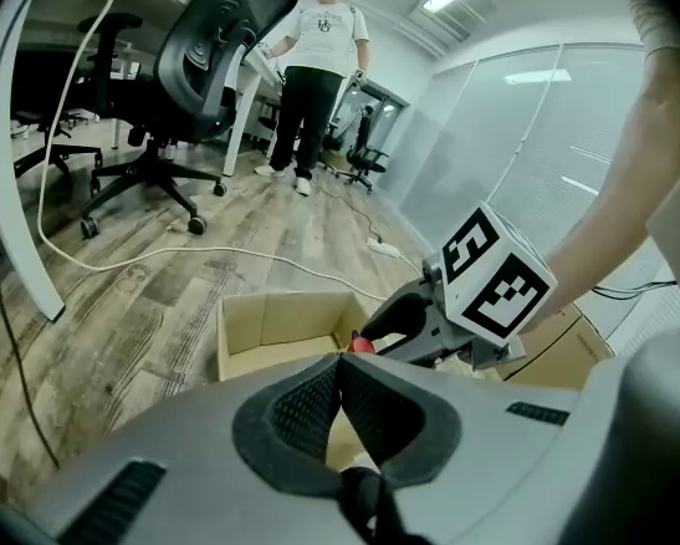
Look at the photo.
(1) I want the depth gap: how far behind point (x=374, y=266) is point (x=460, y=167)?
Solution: 2 ft
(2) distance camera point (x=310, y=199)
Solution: 4 ft
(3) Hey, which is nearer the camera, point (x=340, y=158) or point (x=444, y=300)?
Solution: point (x=444, y=300)
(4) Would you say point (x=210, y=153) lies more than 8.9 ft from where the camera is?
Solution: no
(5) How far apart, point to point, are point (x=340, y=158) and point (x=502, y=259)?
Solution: 11 ft
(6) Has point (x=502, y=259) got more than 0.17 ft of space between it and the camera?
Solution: yes
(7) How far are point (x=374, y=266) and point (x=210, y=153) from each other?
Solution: 6 ft
